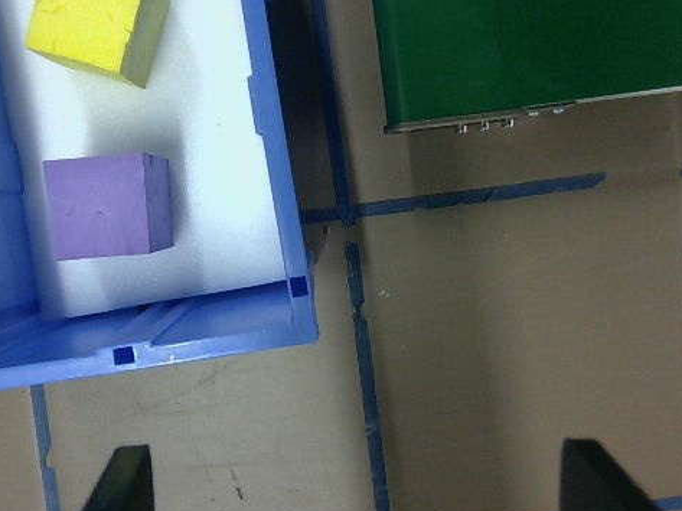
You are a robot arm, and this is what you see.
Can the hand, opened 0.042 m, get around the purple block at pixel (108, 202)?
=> nope
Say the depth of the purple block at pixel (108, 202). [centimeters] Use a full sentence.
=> The depth of the purple block at pixel (108, 202) is 38.3 cm.
